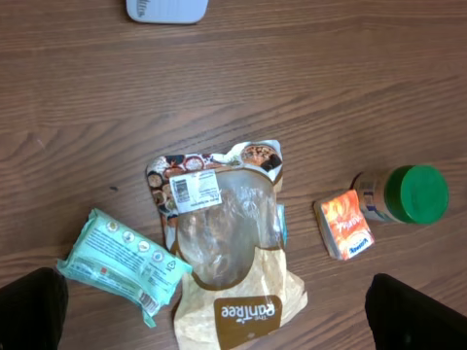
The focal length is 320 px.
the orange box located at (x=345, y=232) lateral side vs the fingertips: Right
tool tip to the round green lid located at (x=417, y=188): 0.335 meters
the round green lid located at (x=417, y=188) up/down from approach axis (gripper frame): 0.091 meters down
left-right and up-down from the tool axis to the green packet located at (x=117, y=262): 0.098 meters left, 0.147 meters down
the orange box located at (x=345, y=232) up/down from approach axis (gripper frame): 0.158 meters down
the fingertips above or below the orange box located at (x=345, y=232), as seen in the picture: Below
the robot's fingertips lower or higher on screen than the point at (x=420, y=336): Higher
